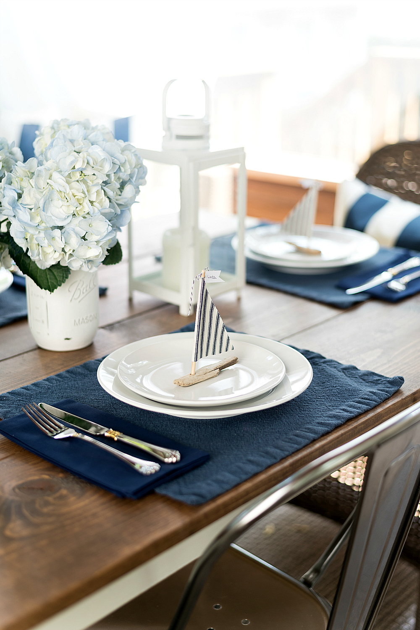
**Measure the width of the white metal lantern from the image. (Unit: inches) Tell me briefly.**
It's about 7.4 in across.

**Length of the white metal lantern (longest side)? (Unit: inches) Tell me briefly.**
14.8 in.

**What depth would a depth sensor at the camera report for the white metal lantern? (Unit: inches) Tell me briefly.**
Estimated at 60.6 in.

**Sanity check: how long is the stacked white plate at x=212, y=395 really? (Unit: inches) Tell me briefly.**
Approximately 10.7 in.

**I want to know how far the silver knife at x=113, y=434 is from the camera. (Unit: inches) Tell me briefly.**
The silver knife at x=113, y=434 sits about 44.0 in away.

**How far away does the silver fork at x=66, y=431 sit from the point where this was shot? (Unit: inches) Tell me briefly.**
44.4 in.

